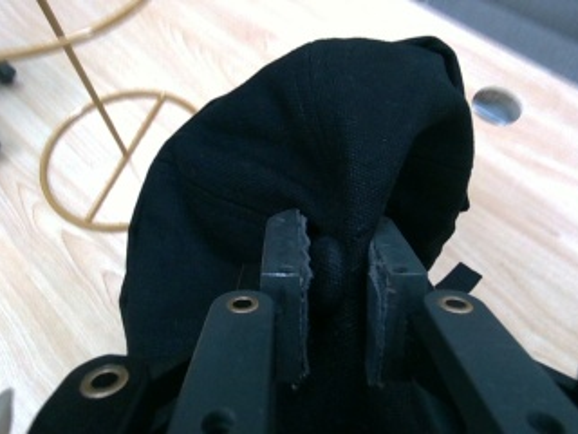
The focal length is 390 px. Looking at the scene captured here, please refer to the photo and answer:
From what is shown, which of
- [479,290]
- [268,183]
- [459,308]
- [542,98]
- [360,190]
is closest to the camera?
[459,308]

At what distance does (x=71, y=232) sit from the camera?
0.333 meters

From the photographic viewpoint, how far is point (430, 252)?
17.1 cm

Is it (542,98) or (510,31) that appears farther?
(510,31)

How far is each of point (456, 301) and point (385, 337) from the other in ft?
0.054

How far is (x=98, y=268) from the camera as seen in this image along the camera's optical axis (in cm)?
31.8

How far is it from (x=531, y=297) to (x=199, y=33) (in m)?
0.429

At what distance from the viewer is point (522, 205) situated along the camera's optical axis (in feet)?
1.139

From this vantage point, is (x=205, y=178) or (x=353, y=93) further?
(x=205, y=178)

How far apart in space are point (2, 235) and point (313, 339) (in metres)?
0.344

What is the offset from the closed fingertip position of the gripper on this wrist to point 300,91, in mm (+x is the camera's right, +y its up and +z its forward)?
(-7, 45, 7)

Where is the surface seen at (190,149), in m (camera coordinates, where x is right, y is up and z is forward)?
(-0.040, 0.027, 0.159)

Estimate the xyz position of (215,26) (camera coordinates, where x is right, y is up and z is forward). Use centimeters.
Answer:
(-8.5, 22.3, 45.9)

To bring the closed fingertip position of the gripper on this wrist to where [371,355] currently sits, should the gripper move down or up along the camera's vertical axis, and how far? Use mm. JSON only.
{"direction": "down", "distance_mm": 24}

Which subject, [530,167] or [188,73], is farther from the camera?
[188,73]

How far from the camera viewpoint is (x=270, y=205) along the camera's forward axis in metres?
0.129

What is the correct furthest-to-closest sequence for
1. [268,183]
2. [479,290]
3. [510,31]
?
[510,31]
[479,290]
[268,183]

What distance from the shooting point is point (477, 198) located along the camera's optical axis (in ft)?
1.149

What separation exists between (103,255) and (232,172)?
0.752 ft

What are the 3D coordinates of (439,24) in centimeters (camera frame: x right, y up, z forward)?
(17.9, 22.9, 46.1)

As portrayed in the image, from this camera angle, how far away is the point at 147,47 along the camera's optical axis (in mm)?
441

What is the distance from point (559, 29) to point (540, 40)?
0.326 ft

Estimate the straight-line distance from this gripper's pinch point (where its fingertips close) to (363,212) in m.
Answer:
0.022

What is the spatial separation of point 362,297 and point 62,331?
0.932 ft

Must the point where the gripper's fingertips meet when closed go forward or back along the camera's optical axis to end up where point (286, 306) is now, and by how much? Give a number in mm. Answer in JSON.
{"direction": "back", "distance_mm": 33}

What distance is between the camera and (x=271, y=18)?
0.465 metres

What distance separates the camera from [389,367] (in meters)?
0.081
